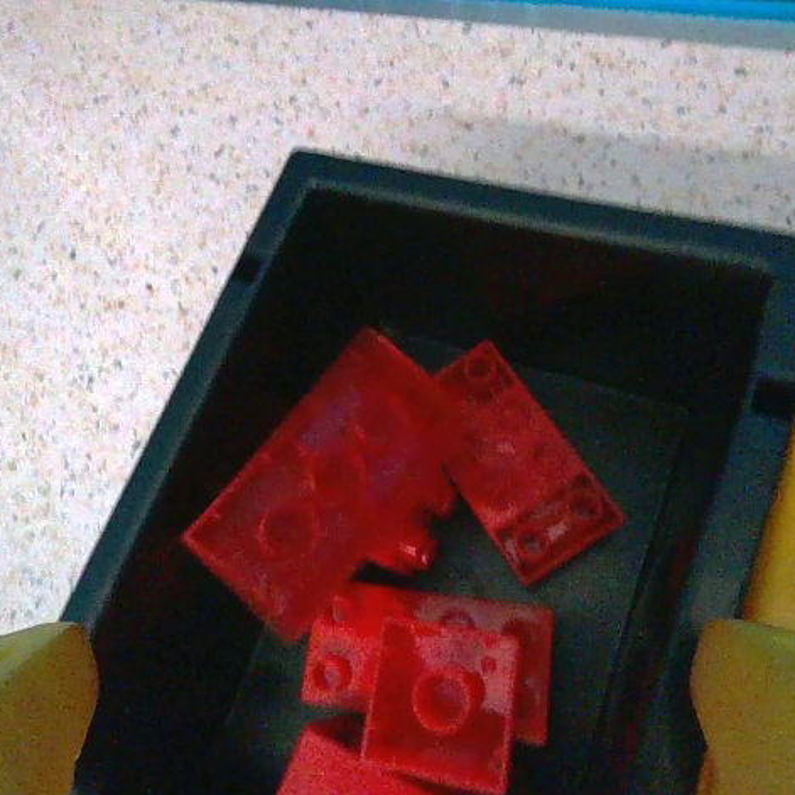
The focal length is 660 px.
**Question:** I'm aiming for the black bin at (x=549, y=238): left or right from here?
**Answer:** Right.

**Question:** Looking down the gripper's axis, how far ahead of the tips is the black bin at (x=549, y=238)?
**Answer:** 7.5 centimetres.

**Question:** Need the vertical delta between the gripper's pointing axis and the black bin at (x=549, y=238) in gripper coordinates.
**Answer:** Up: 4.3 centimetres.

